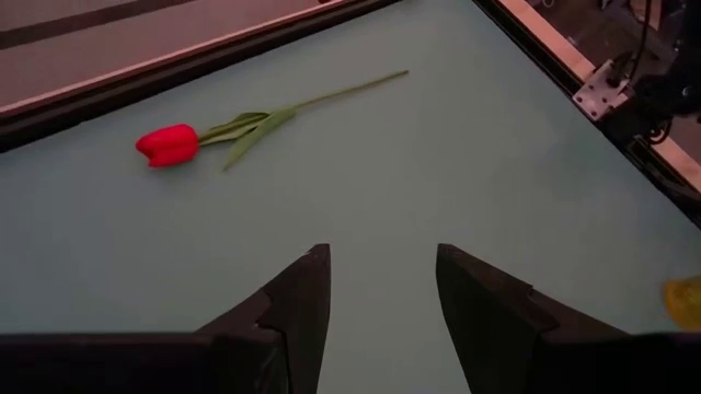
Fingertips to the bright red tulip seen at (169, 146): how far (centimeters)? 26 centimeters
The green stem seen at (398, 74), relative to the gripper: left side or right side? right
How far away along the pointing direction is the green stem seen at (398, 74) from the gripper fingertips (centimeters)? 39 centimeters
